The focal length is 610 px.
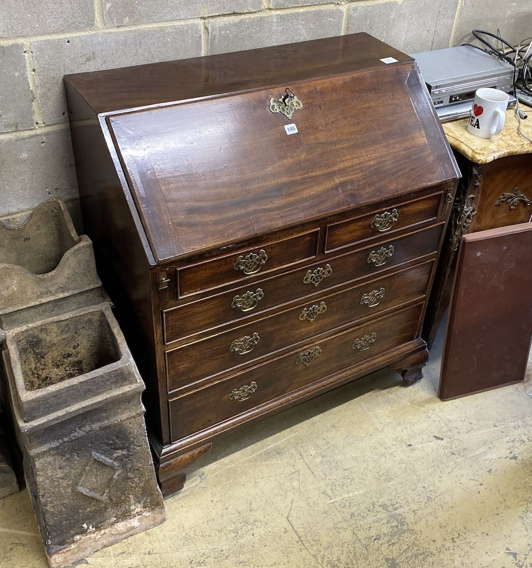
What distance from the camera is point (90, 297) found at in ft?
5.52

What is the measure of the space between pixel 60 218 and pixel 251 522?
1.04m

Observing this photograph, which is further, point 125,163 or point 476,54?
point 476,54

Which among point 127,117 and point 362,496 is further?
point 362,496

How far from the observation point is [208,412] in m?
1.78

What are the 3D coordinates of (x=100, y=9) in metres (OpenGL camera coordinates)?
(-0.43, 0.71, -1.58)

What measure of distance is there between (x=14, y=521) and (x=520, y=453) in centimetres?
158

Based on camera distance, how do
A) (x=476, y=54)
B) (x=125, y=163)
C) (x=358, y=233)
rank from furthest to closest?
(x=476, y=54) > (x=358, y=233) > (x=125, y=163)

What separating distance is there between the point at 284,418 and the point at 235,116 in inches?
42.0

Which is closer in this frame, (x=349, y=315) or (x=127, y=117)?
(x=127, y=117)

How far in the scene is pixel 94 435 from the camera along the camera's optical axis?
1545mm

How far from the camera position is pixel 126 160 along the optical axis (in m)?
1.40

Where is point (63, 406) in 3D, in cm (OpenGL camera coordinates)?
(-48, -29, -146)

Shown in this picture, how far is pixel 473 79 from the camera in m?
1.96

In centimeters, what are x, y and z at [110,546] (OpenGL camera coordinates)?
(-44, -73, -171)

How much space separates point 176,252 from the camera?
1395 millimetres

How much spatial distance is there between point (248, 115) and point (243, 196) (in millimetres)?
221

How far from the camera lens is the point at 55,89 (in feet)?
5.33

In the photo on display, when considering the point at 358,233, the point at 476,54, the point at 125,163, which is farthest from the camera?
the point at 476,54

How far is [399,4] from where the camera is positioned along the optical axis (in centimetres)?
206

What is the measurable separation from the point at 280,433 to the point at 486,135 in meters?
1.15

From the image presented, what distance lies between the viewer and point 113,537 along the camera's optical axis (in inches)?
67.4

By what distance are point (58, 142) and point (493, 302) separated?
1485mm
